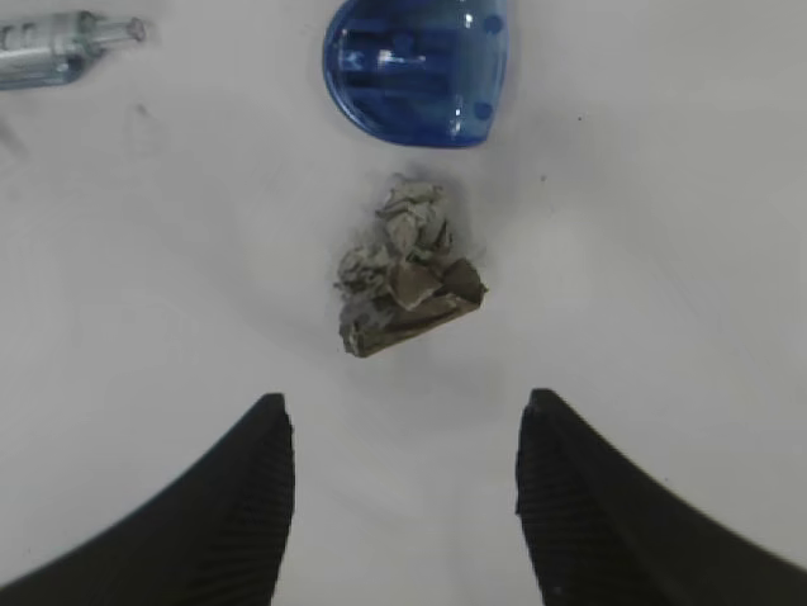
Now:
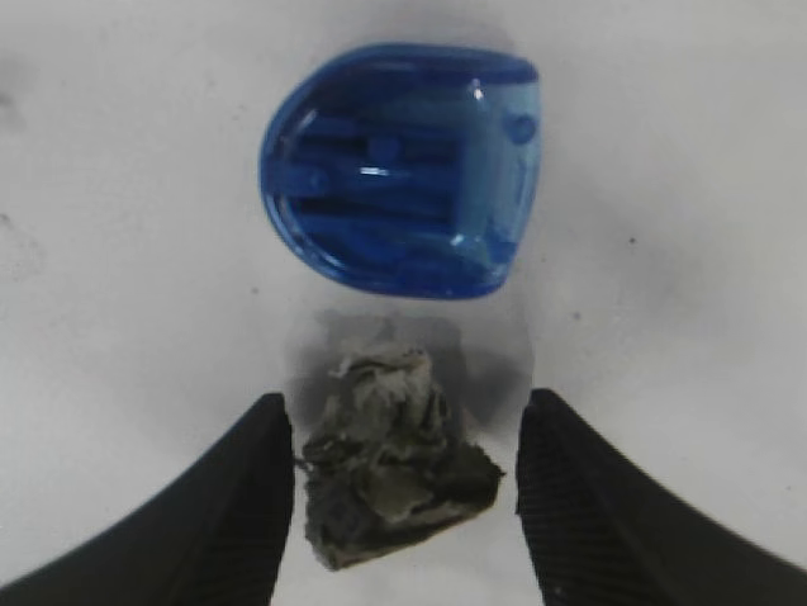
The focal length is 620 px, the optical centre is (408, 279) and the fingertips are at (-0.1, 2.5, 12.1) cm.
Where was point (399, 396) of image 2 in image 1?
[422, 219]
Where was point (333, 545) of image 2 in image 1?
[362, 332]
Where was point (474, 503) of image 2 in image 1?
[467, 301]
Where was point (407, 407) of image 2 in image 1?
[426, 229]
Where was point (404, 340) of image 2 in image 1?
[426, 181]
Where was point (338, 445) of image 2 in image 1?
[368, 269]
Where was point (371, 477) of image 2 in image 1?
[399, 271]
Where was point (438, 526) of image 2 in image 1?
[441, 317]
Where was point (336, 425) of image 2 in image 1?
[369, 253]
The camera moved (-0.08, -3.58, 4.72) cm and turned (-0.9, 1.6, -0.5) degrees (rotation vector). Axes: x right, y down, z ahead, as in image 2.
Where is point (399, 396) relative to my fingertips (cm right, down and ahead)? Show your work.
Match in image 1: (422, 219)
Lens distortion: small
With the camera's turn undone = (422, 219) rotated by (0.9, -1.6, 0.5) degrees = (405, 209)
Disparity in y = 209 − 396 = -187 px
Pixels from centre = 209 − 279 = -70 px
Depth = (focal length × move down − pixels from centre × move ahead) / disparity = (620 × (-3.58) − (-70) × 4.72) / (-187) = (-2219.6 − (-330.4)) / (-187) = -1889.2 / (-187) = 10.1 cm
Right of the camera = (x − centre x) × depth / focal length = (399 − 408) × 10.1 / 620 = -0.1 cm
Down from the camera = (y − centre y) × depth / focal length = (396 − 279) × 10.1 / 620 = 1.9 cm
From the fingertips = (right, down, depth) − fingertips = (-0.1, 1.9, 10.1) − (-0.1, 2.5, 12.1) = (0.0, -0.6, -2.0) cm
If I closed now, would that point be between the fingertips? maybe
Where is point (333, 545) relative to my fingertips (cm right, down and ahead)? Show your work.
Match in image 1: (362, 332)
Lens distortion: small
With the camera's turn undone = (362, 332) rotated by (0.9, -1.6, 0.5) degrees = (344, 322)
Disparity in y = 322 − 545 = -223 px
Pixels from centre = 322 − 279 = 43 px
Depth = (focal length × move down − pixels from centre × move ahead) / disparity = (620 × (-3.58) − 43 × 4.72) / (-223) = (-2219.6 − 202.96) / (-223) = -2422.56 / (-223) = 10.9 cm
Right of the camera = (x − centre x) × depth / focal length = (333 − 408) × 10.9 / 620 = -1.3 cm
Down from the camera = (y − centre y) × depth / focal length = (545 − 279) × 10.9 / 620 = 4.7 cm
From the fingertips = (right, down, depth) − fingertips = (-1.3, 4.7, 10.9) − (-0.1, 2.5, 12.1) = (-1.2, 2.2, -1.2) cm
If I closed now, would that point be between the fingertips? maybe
